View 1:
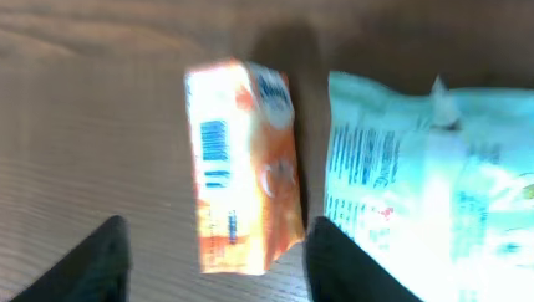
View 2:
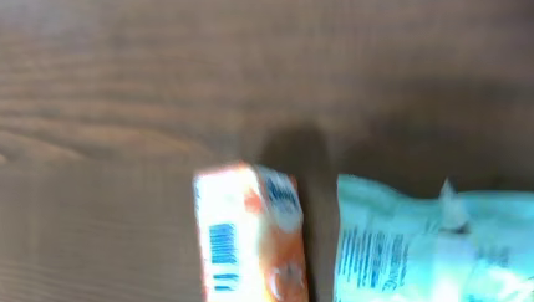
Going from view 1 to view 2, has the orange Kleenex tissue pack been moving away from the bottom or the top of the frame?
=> the top
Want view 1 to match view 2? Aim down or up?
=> up
